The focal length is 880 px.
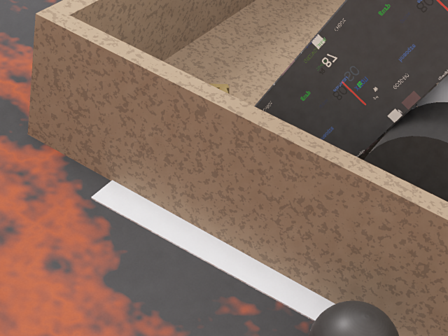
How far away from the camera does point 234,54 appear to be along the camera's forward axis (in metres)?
0.586

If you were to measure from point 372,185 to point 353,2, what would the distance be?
0.093 m

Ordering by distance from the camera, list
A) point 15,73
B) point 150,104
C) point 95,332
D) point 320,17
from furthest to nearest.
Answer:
1. point 320,17
2. point 15,73
3. point 150,104
4. point 95,332

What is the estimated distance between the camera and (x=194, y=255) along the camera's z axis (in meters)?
0.433

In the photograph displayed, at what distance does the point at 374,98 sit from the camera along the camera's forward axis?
43.6 cm

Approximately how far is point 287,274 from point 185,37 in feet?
0.677

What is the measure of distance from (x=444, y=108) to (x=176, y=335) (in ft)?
0.567

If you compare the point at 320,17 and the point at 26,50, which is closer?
the point at 26,50

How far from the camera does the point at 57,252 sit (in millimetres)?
418

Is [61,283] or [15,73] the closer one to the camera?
[61,283]

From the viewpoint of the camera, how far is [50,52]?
445 millimetres

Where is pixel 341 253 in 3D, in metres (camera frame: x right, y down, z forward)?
(0.054, 0.040, 0.408)

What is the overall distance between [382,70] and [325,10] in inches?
9.62

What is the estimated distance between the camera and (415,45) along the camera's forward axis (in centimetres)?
41.2

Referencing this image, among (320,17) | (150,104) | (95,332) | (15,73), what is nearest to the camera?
(95,332)

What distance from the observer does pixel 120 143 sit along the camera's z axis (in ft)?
1.474

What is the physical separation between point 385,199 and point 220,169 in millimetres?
83

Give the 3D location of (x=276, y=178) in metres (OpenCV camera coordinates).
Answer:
(0.024, 0.005, 0.407)

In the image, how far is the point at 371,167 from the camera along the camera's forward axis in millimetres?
389

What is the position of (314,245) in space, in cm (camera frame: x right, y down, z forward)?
(4.2, 3.6, 41.4)

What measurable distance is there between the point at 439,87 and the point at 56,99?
201mm

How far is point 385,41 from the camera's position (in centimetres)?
41.9
